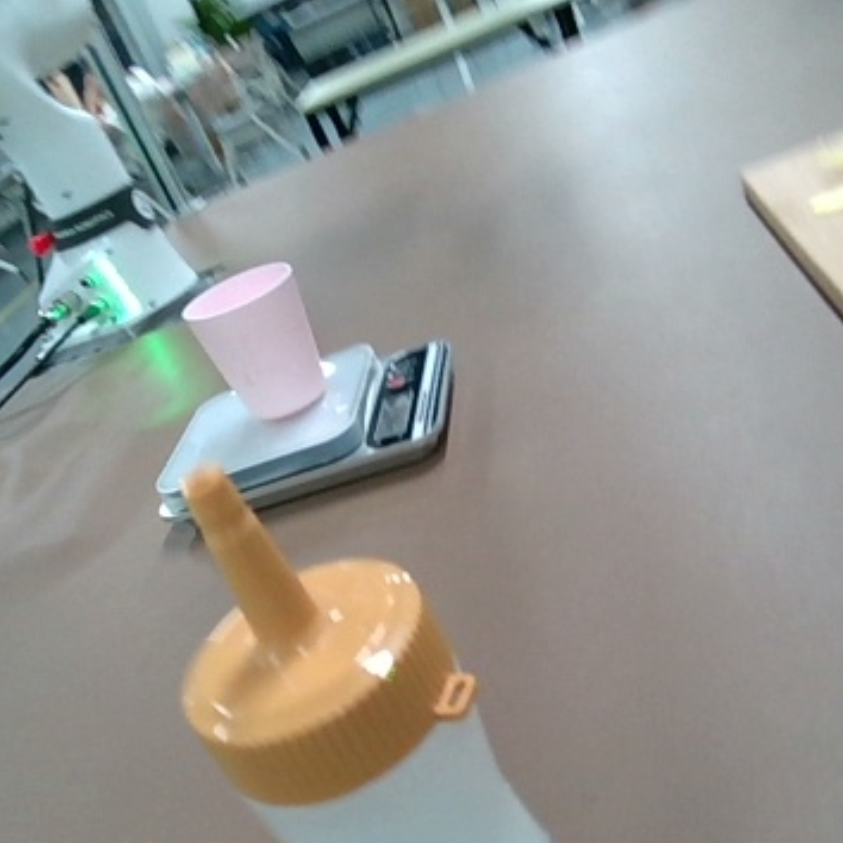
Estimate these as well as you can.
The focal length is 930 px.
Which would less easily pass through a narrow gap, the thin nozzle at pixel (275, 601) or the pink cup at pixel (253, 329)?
The pink cup

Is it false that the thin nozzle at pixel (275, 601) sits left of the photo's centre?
No

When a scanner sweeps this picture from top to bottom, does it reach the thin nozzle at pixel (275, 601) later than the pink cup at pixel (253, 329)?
Yes

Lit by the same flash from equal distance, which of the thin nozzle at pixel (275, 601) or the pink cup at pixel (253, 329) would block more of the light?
The pink cup

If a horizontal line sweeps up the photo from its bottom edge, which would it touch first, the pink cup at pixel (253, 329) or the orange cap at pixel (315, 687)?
The orange cap

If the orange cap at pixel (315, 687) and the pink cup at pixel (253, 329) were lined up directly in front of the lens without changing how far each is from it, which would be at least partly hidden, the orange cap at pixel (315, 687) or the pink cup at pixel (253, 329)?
The pink cup

